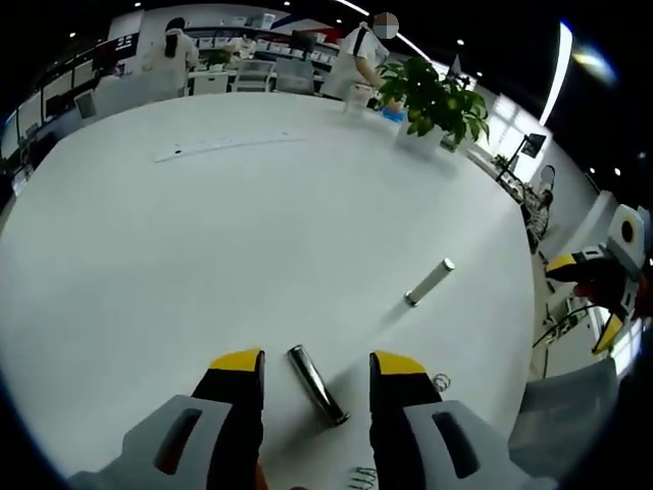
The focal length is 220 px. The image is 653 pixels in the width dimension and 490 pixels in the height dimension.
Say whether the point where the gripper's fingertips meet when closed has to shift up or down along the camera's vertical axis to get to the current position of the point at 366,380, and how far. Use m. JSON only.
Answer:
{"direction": "down", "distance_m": 0.031}

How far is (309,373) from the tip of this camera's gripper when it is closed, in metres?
0.02

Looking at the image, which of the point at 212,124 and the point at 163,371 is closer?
the point at 163,371

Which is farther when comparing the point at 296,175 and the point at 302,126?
the point at 302,126

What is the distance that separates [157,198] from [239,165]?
0.12 metres

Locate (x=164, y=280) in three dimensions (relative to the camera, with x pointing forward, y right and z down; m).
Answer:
(0.136, -0.122, 0.020)

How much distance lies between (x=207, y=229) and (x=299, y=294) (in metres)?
0.11

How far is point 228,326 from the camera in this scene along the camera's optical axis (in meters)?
0.13

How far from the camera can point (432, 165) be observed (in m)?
0.57

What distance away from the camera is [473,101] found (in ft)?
1.23

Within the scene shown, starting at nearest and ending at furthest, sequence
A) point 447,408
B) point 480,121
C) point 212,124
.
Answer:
point 447,408 → point 212,124 → point 480,121

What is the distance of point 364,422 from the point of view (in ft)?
0.36

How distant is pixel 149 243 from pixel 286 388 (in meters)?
0.17

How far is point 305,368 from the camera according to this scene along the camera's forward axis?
0.12 meters

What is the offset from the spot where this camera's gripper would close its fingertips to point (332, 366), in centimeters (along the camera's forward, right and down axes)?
(1.9, 0.4, 1.9)

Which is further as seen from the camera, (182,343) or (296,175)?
(296,175)

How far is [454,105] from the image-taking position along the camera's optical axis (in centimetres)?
40.3

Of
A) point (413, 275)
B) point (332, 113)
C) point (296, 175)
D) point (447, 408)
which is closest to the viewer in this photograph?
point (447, 408)

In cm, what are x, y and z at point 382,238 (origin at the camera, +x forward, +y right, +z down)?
(24.2, 7.1, -1.9)

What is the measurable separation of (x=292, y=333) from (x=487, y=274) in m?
0.31

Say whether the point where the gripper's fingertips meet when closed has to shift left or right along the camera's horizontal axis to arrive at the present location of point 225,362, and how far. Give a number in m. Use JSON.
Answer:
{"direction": "left", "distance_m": 0.047}

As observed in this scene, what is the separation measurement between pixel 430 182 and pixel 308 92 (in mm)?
1914

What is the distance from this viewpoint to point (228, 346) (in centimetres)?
12.3

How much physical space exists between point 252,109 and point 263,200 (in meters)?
0.45

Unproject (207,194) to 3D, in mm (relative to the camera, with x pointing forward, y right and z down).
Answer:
(211, -127, -67)

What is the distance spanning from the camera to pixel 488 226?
16.36 inches

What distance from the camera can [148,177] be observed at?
205 mm
